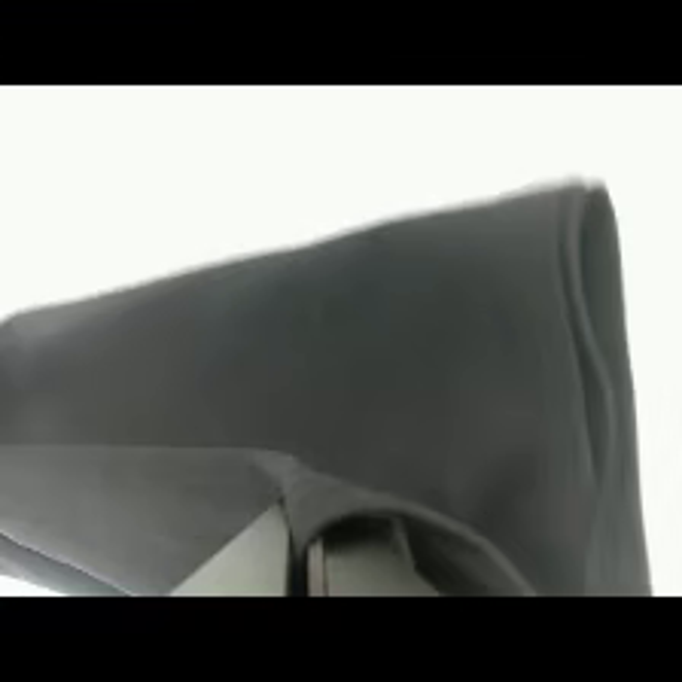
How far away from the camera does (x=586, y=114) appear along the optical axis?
0.190m

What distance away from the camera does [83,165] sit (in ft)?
1.141

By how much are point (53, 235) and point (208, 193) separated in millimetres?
129

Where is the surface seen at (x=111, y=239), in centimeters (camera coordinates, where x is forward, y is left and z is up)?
(34.7, 9.2, 7.0)

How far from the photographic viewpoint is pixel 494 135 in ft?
0.680

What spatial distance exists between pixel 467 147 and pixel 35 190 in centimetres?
25.9

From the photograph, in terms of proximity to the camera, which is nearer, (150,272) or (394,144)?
(394,144)

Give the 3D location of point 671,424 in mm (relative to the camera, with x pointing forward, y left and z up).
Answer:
(193, -104, -13)

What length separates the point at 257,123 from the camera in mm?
268

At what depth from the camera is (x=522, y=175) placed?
0.673 feet

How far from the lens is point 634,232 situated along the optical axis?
0.620 ft

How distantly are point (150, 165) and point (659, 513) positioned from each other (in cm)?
24.5

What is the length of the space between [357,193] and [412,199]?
0.022m

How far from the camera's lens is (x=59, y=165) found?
0.361 meters

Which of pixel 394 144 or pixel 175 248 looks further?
pixel 175 248

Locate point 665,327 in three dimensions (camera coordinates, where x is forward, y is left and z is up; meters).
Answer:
(0.189, -0.100, 0.014)

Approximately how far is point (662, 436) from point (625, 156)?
0.254ft

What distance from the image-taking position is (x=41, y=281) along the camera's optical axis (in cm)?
40.0

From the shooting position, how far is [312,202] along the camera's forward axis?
258mm

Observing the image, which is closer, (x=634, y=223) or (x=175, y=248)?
(x=634, y=223)

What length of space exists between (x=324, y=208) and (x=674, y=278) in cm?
11.9
